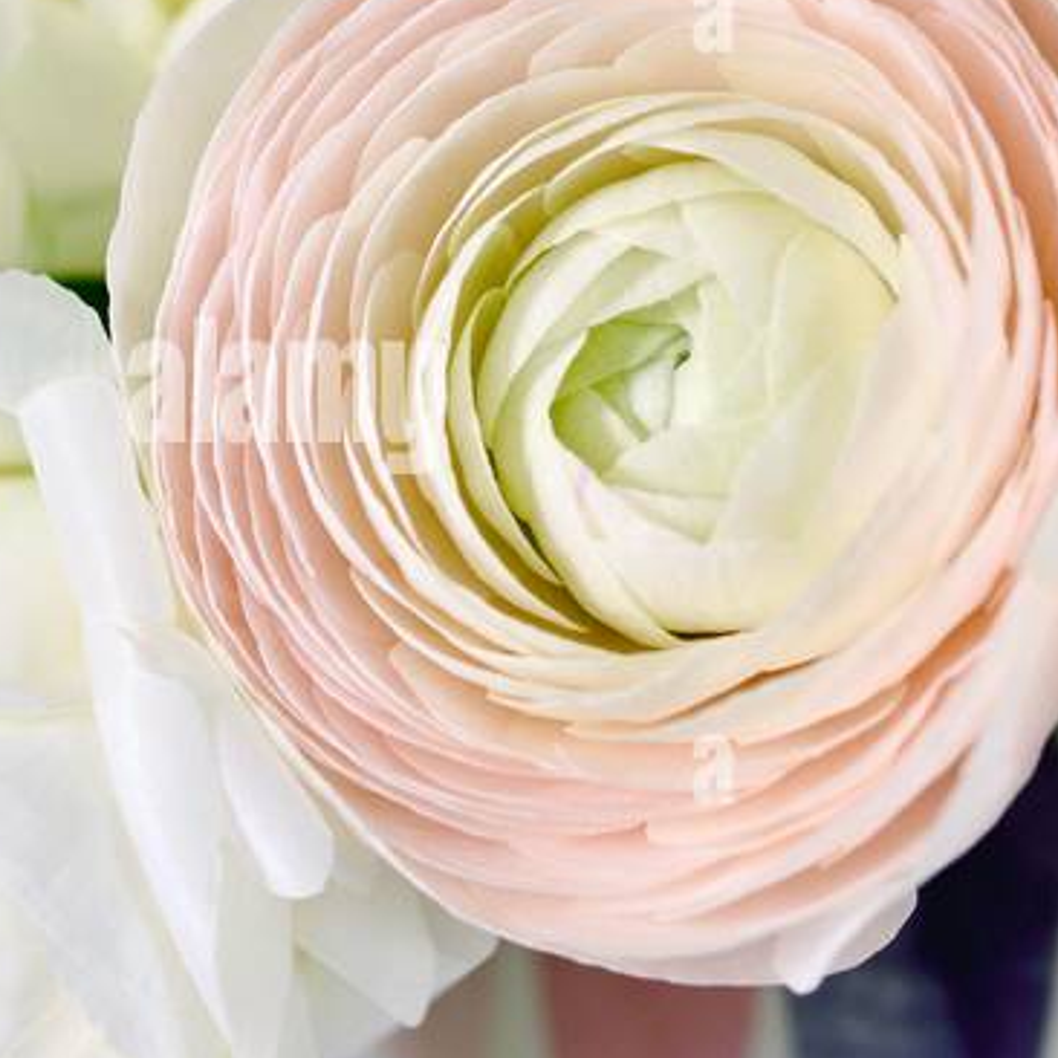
object width the flower center @ [686, 394]: 2.8 cm
distance from camera to the pink ranunculus flower @ [654, 365]: 32.7 cm
sensor-to-flower center @ [686, 394] distance: 32.3 cm
